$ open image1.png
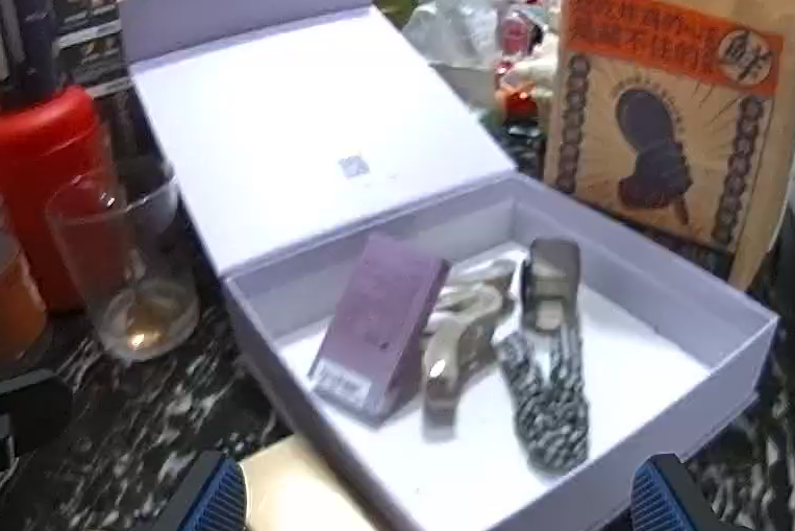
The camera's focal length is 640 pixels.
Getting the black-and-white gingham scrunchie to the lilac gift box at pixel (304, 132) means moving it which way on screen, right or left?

Left.

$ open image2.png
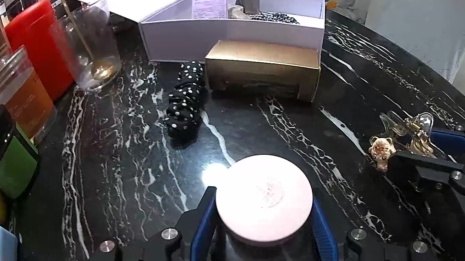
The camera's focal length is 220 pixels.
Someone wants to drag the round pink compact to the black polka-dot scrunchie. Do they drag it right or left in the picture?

Left.

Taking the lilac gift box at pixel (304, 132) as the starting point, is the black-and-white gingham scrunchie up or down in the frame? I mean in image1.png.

Down.

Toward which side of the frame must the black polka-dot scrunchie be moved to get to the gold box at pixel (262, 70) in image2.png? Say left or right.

Right.

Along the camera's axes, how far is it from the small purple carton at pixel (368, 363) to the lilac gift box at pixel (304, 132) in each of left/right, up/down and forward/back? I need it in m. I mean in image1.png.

Left 0.056 m, up 0.147 m, forward 0.093 m.

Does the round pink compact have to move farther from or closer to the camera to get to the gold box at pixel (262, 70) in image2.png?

Farther.

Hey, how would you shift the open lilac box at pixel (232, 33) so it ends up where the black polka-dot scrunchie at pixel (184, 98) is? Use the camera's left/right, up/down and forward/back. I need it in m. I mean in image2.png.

Left 0.031 m, down 0.077 m, back 0.042 m.

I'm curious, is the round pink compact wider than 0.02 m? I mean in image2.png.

Yes.

